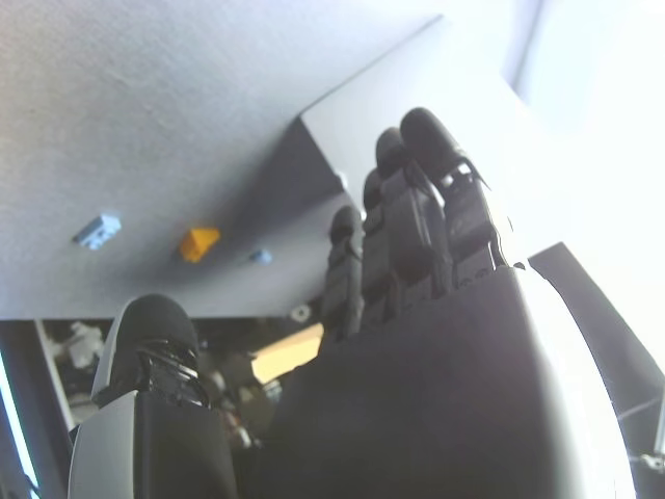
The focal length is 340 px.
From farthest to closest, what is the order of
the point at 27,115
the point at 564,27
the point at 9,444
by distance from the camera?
the point at 9,444 > the point at 564,27 > the point at 27,115

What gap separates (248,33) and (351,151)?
0.338ft

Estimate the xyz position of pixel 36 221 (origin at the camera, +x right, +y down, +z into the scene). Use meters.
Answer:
(-0.236, -0.032, 0.248)

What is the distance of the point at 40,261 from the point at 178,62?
8.55 inches

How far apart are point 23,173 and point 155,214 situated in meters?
0.10

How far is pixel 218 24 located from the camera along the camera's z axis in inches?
7.64

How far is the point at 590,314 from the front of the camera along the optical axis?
58.3cm

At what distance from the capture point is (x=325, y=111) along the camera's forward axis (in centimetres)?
28.4

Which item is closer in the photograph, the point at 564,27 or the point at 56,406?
the point at 564,27

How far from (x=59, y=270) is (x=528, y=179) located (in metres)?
0.40

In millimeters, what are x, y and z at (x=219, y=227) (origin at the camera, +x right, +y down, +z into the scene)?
(-153, -43, 385)

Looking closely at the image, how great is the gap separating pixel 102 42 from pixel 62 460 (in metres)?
0.60

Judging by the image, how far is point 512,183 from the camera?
9.39 inches

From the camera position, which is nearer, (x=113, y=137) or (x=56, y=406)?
(x=113, y=137)

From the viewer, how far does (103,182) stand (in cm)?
24.9

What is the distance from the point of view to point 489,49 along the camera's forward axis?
0.35 m

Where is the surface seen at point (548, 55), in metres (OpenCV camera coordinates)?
(0.206, -0.225, 0.363)

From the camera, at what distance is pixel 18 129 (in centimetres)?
18.6

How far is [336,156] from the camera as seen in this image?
27.5 centimetres

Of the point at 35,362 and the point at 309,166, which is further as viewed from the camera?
the point at 35,362

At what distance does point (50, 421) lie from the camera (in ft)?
1.67

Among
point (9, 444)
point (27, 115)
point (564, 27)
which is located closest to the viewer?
point (27, 115)

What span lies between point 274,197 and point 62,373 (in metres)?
0.51
